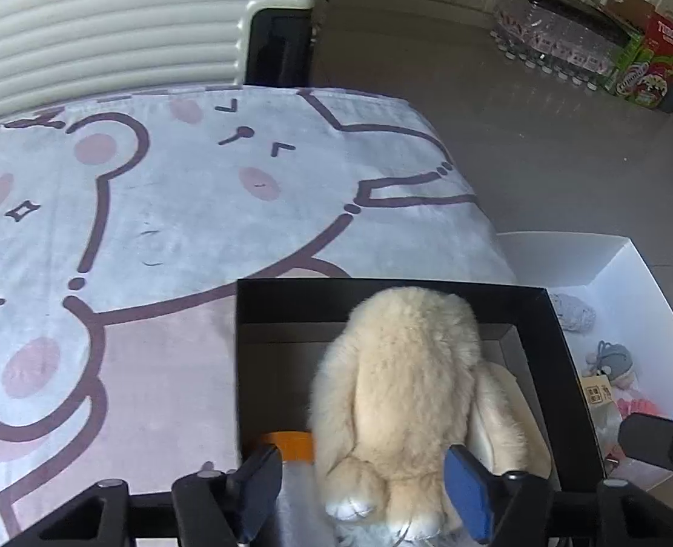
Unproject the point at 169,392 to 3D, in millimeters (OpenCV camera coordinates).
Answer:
(-106, 72, 266)

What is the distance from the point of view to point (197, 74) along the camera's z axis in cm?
46.0

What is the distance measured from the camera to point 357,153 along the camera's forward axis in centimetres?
44.1

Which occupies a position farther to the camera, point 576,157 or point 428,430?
point 576,157

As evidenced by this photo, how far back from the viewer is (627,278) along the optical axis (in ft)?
1.826

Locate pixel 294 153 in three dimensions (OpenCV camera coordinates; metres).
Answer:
(-0.041, -0.116, 0.426)

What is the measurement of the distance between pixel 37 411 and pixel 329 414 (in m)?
0.195

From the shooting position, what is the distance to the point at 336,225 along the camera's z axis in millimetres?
374

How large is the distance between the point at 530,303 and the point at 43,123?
0.505 meters

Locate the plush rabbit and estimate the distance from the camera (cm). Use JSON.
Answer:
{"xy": [401, 386], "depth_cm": 21.6}

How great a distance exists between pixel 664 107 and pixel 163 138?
1.779m

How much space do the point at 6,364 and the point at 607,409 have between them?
44.9 centimetres

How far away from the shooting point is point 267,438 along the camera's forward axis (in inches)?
8.57

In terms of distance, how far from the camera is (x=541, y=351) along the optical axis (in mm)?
281

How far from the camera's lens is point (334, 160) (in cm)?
42.8

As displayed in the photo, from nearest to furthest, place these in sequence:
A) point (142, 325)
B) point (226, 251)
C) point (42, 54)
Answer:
point (142, 325) < point (226, 251) < point (42, 54)

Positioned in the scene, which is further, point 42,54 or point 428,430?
point 42,54

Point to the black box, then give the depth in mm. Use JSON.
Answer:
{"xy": [283, 302], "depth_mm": 262}

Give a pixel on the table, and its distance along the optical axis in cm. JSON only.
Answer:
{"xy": [122, 247], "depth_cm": 32.9}

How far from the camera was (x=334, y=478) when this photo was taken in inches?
7.95
